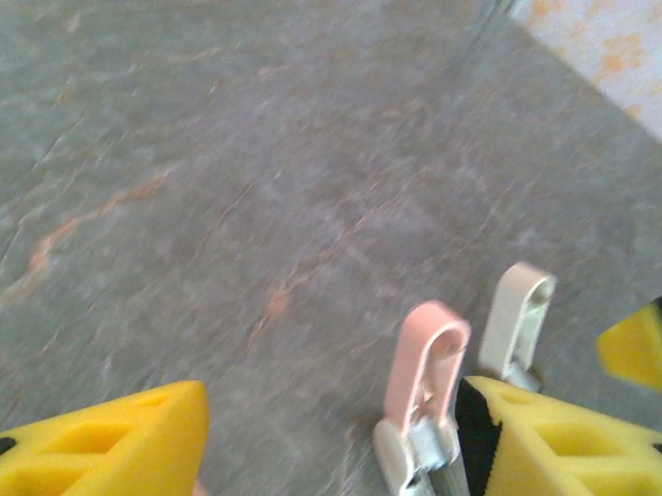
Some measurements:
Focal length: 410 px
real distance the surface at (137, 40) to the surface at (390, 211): 22.9 cm
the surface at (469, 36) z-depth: 51.2 cm
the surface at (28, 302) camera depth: 17.7 cm
